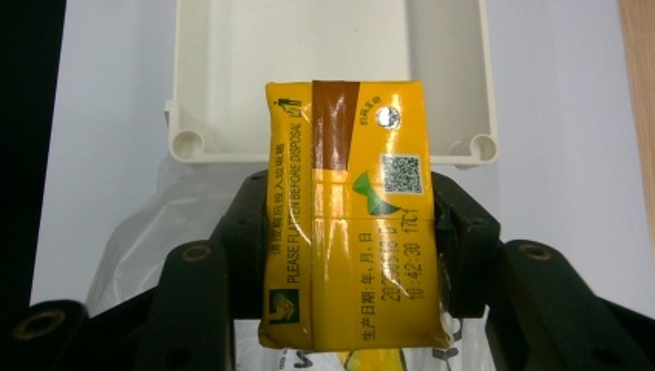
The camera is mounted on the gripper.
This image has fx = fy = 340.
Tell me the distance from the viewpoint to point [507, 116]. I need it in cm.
29.8 cm.
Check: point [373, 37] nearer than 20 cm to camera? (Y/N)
N.
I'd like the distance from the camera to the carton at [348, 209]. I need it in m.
Around 0.076 m.
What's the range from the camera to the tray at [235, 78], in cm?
27.1 cm from the camera.
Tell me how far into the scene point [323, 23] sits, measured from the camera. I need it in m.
The depth is 0.288 m.
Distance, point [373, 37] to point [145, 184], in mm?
Approximately 221 mm.
